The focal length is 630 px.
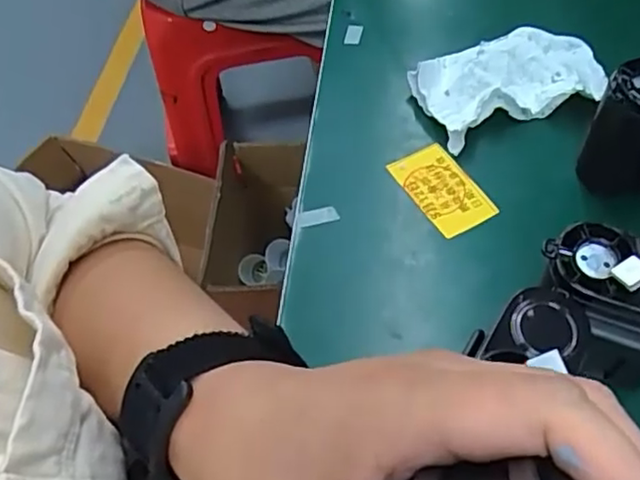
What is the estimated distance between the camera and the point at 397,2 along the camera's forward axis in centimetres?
49.7

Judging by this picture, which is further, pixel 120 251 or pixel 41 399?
pixel 120 251

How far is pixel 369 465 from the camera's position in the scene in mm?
157

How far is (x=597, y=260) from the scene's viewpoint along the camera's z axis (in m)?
0.267

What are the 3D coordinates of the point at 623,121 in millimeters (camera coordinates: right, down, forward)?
(165, -64, 321)

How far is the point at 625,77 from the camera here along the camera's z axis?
0.317 m

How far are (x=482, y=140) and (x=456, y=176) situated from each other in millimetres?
38

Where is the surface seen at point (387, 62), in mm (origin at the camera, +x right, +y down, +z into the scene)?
(53, -137, 467)

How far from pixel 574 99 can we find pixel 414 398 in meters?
0.314

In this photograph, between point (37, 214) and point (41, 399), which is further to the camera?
point (37, 214)

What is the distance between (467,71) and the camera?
425 mm

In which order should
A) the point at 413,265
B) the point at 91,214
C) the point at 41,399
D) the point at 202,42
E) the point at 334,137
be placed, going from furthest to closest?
the point at 202,42, the point at 334,137, the point at 413,265, the point at 91,214, the point at 41,399

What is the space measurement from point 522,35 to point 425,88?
0.283 feet

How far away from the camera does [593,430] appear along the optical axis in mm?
144

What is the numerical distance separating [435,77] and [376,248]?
137 millimetres

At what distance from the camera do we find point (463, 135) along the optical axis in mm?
397

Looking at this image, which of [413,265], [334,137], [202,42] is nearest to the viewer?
[413,265]

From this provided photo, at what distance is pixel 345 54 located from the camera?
0.464 metres

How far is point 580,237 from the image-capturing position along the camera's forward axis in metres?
0.269

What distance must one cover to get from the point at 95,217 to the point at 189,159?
0.784m

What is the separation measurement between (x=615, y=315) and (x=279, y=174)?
752mm

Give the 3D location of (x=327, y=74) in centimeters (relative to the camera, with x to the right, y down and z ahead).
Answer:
(0.6, -12.3, 45.5)
